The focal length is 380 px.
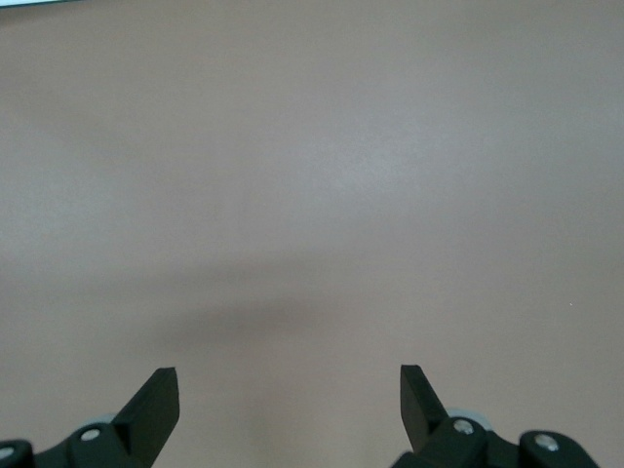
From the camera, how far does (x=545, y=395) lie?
0.649 meters

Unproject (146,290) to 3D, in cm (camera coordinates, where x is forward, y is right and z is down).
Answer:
(65.4, -29.2, 9.5)

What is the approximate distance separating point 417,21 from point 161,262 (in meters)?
0.583

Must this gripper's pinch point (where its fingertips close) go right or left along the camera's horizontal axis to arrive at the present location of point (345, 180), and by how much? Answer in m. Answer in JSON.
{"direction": "right", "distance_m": 0.063}

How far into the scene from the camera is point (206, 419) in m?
0.675

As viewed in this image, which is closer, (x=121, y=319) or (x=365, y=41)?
(x=365, y=41)

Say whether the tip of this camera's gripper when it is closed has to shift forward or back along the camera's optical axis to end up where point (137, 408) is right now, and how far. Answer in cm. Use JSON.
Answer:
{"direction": "back", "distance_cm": 4.1}

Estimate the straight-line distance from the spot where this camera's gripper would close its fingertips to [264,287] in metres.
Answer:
0.492

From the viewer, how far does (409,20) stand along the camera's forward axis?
602 millimetres

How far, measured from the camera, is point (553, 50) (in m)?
0.601

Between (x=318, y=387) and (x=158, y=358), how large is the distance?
287mm

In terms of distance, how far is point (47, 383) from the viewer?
2.211 feet

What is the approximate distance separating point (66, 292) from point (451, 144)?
708mm

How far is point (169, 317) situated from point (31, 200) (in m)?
0.310

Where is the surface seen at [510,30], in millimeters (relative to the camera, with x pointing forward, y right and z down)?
(600, 315, -329)

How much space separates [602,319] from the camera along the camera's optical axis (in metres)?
0.636

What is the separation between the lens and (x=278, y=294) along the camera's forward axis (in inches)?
25.57

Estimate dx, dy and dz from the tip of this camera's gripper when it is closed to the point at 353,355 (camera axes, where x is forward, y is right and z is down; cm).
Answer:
(49.2, 7.9, 14.9)

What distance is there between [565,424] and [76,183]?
941 millimetres

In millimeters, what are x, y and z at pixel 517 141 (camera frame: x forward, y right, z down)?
(615, 333, -154)

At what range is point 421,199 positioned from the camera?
63.1 centimetres

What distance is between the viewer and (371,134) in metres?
0.624

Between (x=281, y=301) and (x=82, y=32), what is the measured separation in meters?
0.557

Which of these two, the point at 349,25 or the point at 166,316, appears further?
the point at 166,316

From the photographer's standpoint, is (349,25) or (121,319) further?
(121,319)
